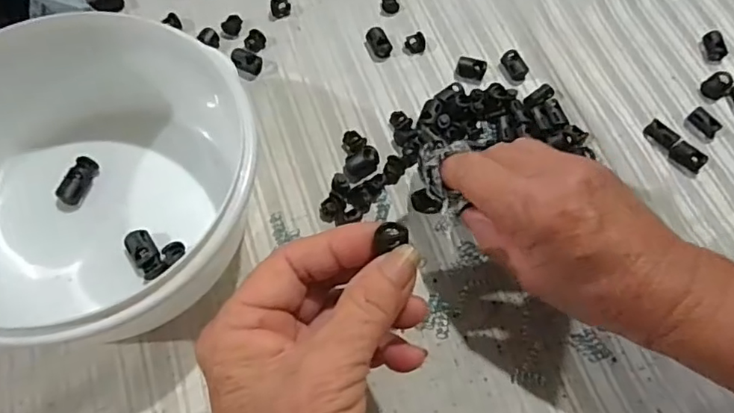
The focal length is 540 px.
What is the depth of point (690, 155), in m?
0.334
